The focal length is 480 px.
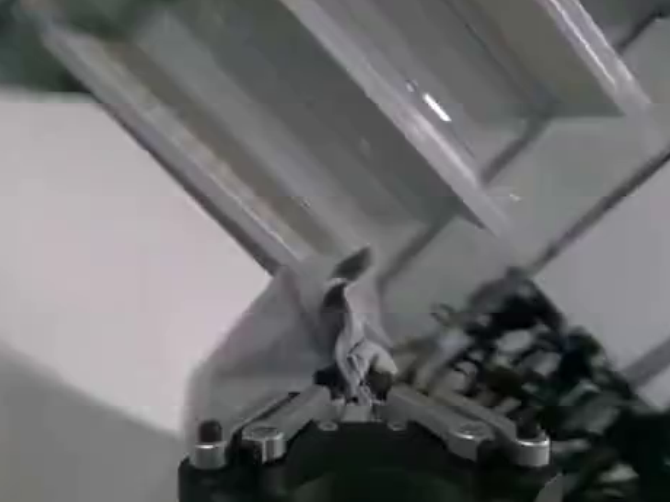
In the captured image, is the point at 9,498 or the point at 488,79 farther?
the point at 488,79

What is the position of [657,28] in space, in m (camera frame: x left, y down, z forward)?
(-0.846, -0.584, 1.281)

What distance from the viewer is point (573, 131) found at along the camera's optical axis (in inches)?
46.51

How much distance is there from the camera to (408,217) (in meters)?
1.37

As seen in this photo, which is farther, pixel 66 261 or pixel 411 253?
pixel 411 253

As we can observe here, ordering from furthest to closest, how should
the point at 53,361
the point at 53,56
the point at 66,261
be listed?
the point at 53,56 > the point at 66,261 > the point at 53,361

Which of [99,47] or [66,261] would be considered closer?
[66,261]

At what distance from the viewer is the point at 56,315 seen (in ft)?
1.02

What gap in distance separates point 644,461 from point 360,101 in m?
1.28

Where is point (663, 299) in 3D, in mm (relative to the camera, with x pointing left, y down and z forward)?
(-1191, 175, 1752)

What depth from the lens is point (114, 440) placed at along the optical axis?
0.28m

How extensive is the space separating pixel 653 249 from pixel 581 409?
24.71 inches

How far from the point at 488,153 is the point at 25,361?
1298mm

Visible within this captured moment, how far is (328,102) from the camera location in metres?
1.26

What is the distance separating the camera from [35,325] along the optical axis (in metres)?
0.29

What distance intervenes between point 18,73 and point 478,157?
3.624ft

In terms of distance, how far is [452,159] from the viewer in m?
0.98

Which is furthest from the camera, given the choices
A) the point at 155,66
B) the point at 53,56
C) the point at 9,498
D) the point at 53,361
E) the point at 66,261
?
the point at 155,66

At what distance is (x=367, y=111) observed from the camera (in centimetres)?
127.1

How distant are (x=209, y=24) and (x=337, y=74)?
339 millimetres

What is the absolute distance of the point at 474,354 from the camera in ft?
3.97

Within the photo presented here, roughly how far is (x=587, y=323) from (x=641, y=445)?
511 mm

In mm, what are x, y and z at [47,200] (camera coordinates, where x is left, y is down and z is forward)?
(236, -42, 388)
